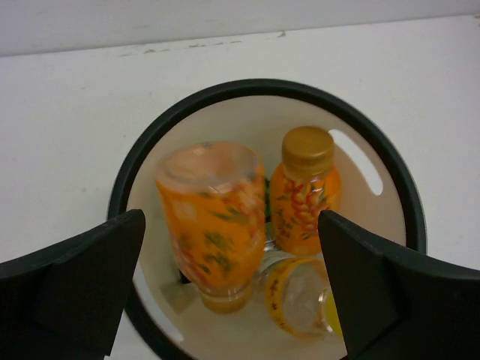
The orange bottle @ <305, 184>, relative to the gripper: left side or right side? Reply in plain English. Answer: That's right.
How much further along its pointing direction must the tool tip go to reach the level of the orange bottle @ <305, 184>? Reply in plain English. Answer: Still 6.1 centimeters.
